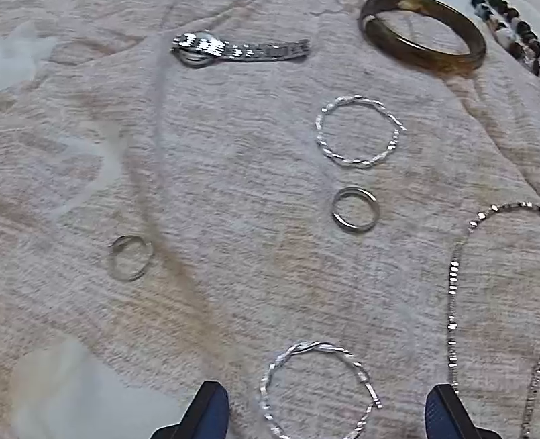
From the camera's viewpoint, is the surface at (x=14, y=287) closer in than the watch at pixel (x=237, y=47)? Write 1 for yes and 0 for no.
1
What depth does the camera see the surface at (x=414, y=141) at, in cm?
18.0 centimeters.
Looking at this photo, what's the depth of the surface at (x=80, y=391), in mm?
123 millimeters.
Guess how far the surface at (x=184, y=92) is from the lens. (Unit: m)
0.198 meters.
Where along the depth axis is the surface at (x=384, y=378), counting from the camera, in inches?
5.2 inches.
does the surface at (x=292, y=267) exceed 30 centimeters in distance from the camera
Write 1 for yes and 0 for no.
0
